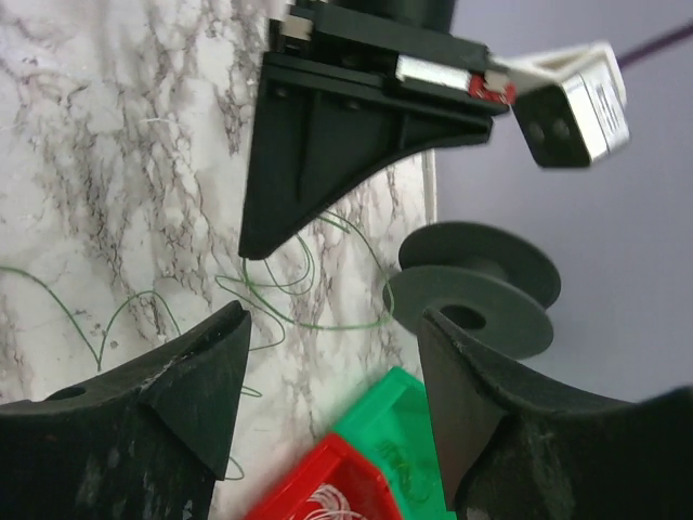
Question: If the box drawn around the marble at column 128, row 94 is expanded until it covers the spool at column 494, row 284 too, which vertical edge of the box stays where it was, the left or right one?
[A] right
[B] left
Answer: B

Question: A caption banner slides in from one edge of the photo. From which edge, bottom or top, must it come to cover the marble at column 128, row 94 before the spool at column 494, row 284?
[A] bottom
[B] top
Answer: B

Question: If the image were mirrored left-to-right, which side would the spool at column 494, row 284 be on relative to the marble at column 128, row 94, right or left?
[A] right
[B] left
Answer: B

